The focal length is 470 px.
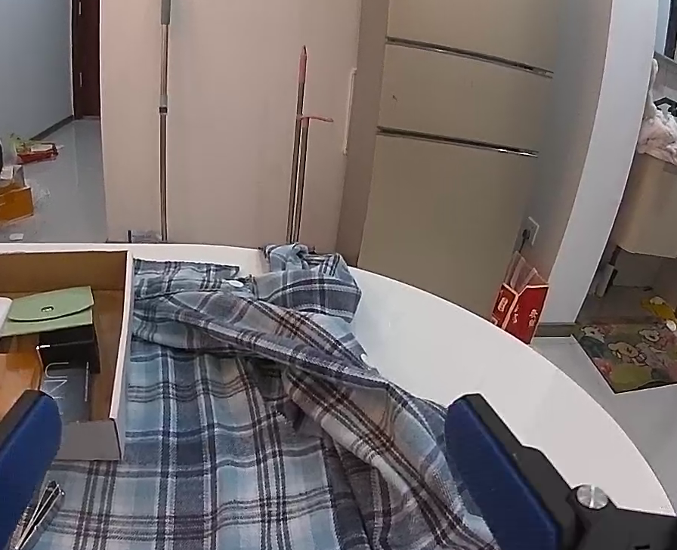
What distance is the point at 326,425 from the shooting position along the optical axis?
10.23 inches

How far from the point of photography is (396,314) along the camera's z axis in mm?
423

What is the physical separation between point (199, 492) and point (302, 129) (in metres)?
1.33

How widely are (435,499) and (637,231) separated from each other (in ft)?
5.92

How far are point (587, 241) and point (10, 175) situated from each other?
104.36 inches

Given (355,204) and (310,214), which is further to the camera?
(310,214)

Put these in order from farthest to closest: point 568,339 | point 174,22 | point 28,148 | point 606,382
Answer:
1. point 28,148
2. point 568,339
3. point 606,382
4. point 174,22

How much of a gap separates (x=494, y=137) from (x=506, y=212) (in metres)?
0.25

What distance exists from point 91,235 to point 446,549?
82.68 inches

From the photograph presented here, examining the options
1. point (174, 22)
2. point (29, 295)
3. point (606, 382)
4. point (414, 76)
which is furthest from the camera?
point (606, 382)

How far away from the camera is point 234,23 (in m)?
1.42

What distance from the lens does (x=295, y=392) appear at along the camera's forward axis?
286mm

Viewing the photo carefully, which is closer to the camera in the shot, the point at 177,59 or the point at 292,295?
the point at 292,295

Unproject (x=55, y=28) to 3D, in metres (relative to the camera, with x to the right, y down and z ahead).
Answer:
(-2.360, -2.179, 3.060)

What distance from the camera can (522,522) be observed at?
0.245ft

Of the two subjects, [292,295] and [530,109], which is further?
[530,109]

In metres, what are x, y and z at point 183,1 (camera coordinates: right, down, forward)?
(-0.500, -0.959, 1.353)

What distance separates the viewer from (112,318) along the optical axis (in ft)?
1.10

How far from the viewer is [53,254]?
1.087 feet

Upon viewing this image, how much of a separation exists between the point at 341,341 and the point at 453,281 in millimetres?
1240

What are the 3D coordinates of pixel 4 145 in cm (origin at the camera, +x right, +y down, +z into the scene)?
(-225.6, -90.3, 248.9)

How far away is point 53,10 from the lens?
2.94 m

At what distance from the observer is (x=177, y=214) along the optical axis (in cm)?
173.4
